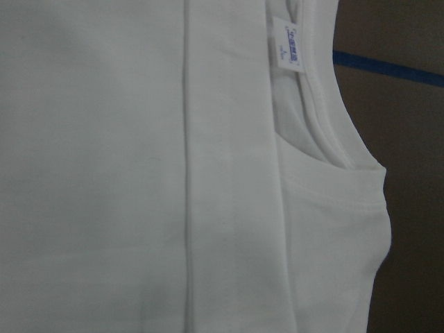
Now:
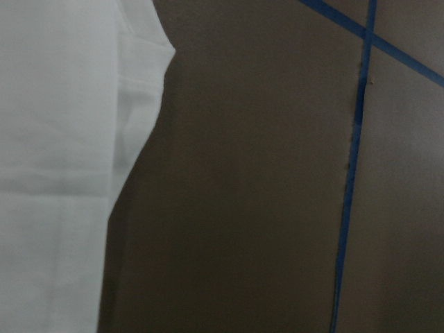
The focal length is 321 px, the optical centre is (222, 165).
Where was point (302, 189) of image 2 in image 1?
out of view
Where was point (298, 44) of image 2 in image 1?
out of view
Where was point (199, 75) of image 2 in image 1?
[401, 181]
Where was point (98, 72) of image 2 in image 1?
[348, 205]
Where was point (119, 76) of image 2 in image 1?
[360, 204]
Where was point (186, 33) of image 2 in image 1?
[386, 150]
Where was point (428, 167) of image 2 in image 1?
out of view
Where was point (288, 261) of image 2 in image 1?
out of view
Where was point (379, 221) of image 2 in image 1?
out of view
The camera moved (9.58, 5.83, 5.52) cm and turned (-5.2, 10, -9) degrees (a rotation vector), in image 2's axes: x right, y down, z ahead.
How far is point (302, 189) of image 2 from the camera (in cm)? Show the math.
Match in image 1: out of view, so can't triangulate
Depth by eye ≈ 23.1 cm
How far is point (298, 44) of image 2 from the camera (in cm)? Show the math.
Match in image 1: out of view, so can't triangulate
Depth by eye ≈ 22.7 cm
